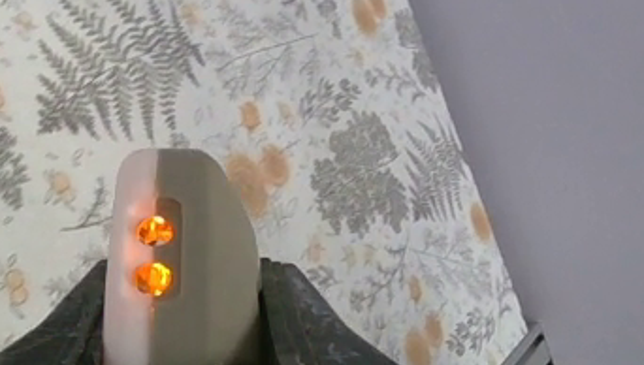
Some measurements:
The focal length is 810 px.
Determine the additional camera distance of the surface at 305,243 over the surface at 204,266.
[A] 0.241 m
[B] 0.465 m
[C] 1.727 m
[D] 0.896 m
B
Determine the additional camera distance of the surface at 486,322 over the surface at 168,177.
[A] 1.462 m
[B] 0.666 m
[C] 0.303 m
B
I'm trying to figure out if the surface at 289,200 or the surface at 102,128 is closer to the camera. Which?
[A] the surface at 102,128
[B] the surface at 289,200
A
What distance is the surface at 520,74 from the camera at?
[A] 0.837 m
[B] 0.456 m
A
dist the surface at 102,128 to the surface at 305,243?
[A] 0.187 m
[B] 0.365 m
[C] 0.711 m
A
